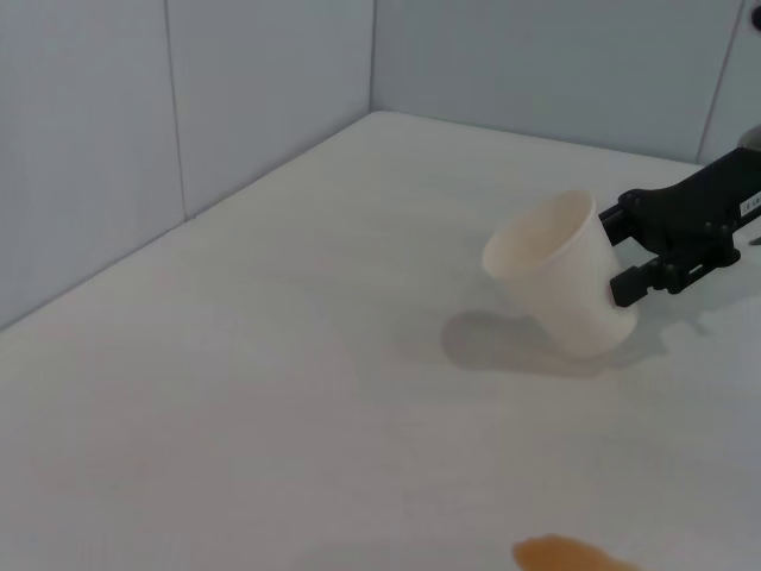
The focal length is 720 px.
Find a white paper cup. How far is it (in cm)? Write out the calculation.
Pixel: (566, 280)
Edge pixels: (530, 211), (586, 355)
Size in the image = √((586 − 530)² + (355 − 211)²) = 155 px
True size ≈ 9.9 cm
Distance = focal length × true size / size in the image = 720 × 9.9 / 155 = 46.0 cm
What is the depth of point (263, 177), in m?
0.711
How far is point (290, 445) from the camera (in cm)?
39.2
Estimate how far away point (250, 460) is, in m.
0.380
